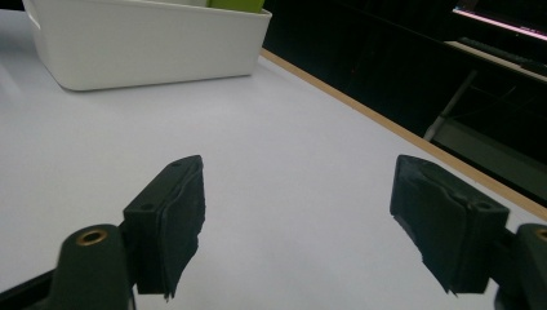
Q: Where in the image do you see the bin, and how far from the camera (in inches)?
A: [149, 41], 11.8 inches
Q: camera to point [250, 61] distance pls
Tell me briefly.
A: Roughly 16.7 inches.
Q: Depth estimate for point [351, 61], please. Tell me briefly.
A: That's 59.7 inches.
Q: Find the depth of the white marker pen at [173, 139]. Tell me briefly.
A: I can't see the white marker pen here.
